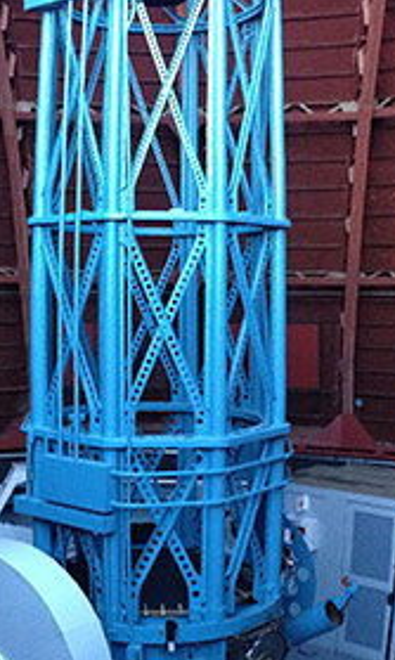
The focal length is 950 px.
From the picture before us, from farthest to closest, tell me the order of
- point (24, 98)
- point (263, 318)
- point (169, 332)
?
point (24, 98) → point (263, 318) → point (169, 332)

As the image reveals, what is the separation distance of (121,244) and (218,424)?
1953 mm

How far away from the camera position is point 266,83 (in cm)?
1044

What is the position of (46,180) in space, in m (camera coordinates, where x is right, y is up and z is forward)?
(-1.63, 1.61, 10.02)

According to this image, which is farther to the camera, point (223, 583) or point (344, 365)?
point (344, 365)

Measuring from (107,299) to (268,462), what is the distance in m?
2.37

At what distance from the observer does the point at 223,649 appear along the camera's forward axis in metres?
9.36

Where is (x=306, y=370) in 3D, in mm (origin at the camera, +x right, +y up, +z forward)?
(1952, -679, 17539)

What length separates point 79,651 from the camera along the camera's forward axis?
785 cm

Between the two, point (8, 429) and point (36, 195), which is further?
point (8, 429)

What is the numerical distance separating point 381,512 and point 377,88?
687cm

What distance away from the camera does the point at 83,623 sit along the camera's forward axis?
8.00 m

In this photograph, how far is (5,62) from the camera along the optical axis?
15.6 meters

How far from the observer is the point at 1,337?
58.0 ft

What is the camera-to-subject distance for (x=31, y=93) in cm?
1616

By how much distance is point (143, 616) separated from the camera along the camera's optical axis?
9.34 meters

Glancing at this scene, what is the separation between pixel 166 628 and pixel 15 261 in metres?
9.43

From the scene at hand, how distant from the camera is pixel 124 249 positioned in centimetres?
919

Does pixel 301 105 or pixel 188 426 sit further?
pixel 301 105

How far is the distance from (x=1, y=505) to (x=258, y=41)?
7.63 metres

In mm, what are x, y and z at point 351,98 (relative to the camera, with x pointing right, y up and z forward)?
(2635, 3977, 16024)

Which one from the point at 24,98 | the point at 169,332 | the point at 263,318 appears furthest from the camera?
the point at 24,98

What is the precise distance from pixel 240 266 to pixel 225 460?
1.98 metres
